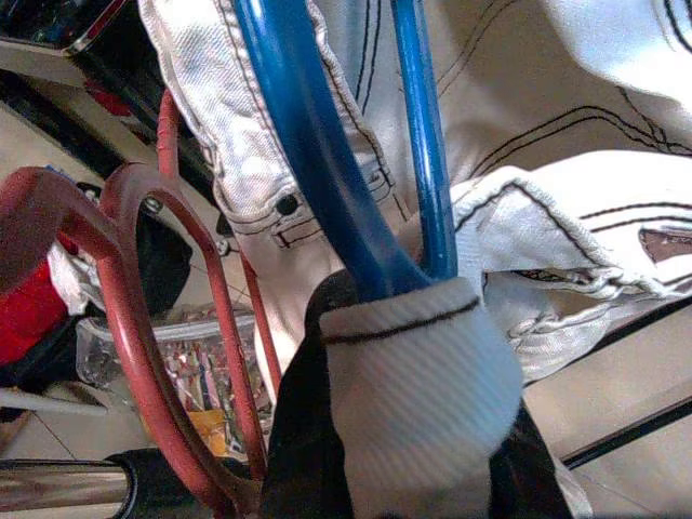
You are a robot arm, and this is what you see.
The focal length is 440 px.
Query: What distance separates the spot at column 341, row 138 from the camera? [centimetres] Round it.
Result: 6 centimeters
Query: What distance separates the spot at column 546, row 227 from the camera? [centimetres] Round it.
Result: 8 centimeters
Query: What distance separates the spot at column 280, row 242 from the camera? [centimetres] Round it.
Result: 15 centimeters
Query: What distance separates the spot at column 32, row 120 from the camera? [centimetres] Round it.
Result: 105 centimeters
Query: What distance separates the spot at column 639, row 383 from the camera? [centimetres] Round it.
Result: 77 centimeters
Query: What distance separates the spot at column 627, row 389 from the camera? [centimetres] Round it.
Result: 77 centimeters
Query: Is the spot at column 630, row 415 less than 30 centimeters away from where the picture was taken? True or false?
Result: false
Query: The spot at column 32, row 120 is how far from the spot at column 546, row 227? [centimetres] Round it.
Result: 130 centimeters
